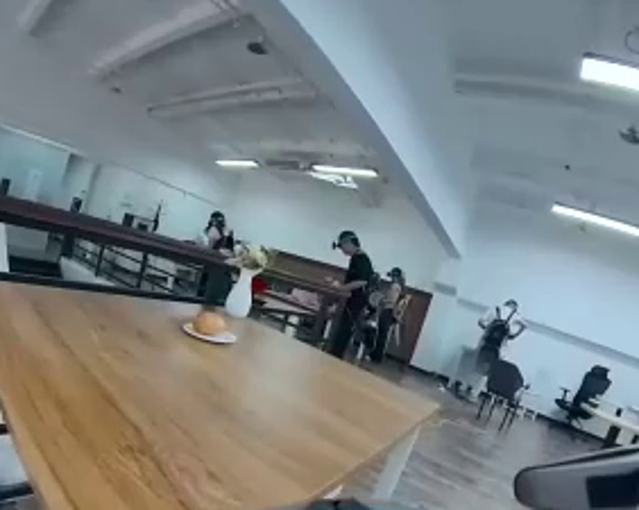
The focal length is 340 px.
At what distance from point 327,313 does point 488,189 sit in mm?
4010

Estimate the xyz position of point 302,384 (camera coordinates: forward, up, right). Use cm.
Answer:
(78.9, -31.2, -4.2)

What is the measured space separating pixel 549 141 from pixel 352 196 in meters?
3.436

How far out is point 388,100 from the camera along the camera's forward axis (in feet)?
8.208

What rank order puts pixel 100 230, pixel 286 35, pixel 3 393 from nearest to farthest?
pixel 3 393 → pixel 100 230 → pixel 286 35

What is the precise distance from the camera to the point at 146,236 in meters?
1.268

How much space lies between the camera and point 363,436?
1.929 feet

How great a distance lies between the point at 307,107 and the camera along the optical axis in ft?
17.000

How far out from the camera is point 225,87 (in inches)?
215.04

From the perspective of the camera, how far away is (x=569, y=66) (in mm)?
2641

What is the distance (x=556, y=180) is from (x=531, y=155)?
2.187ft

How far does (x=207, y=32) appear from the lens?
164.56 inches

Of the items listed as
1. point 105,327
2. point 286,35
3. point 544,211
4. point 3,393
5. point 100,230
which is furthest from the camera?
point 544,211

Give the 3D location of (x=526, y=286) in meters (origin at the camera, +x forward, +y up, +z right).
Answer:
(4.978, -0.410, 3.299)

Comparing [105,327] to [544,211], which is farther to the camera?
[544,211]

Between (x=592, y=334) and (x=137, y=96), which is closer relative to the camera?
(x=592, y=334)

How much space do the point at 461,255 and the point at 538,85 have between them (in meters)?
2.948

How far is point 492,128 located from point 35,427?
4.789m

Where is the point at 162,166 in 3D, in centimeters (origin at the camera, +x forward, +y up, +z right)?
(705.9, 197.2, -333.8)

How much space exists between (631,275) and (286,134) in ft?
20.597

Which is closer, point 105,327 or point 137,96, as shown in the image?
point 105,327

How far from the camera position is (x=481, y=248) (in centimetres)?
542.8

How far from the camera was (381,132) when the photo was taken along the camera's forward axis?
8.172 ft
